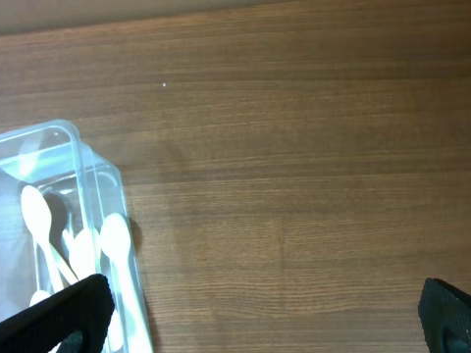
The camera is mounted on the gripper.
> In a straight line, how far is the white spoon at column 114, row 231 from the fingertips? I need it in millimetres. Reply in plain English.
The distance from the fingertips to the white spoon at column 114, row 231 is 309 mm.
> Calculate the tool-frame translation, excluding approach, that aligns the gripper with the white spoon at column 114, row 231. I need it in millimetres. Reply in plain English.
To line the gripper up with the white spoon at column 114, row 231 in its own frame, it should move 169 mm left and 133 mm down.
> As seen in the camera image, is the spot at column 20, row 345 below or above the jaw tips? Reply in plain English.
In the camera image, the spot at column 20, row 345 is below the jaw tips.
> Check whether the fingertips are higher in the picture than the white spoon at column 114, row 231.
No.
